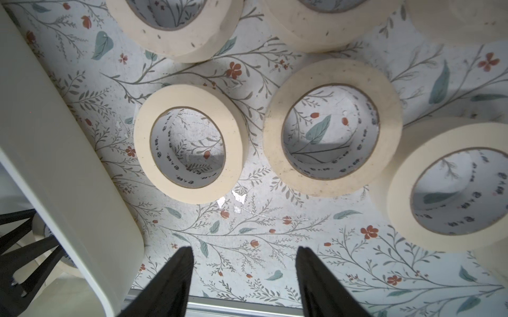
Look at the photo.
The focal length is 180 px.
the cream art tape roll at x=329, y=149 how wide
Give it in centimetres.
approx. 11.6 centimeters

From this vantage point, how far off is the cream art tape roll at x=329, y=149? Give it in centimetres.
approx. 19.6 centimeters

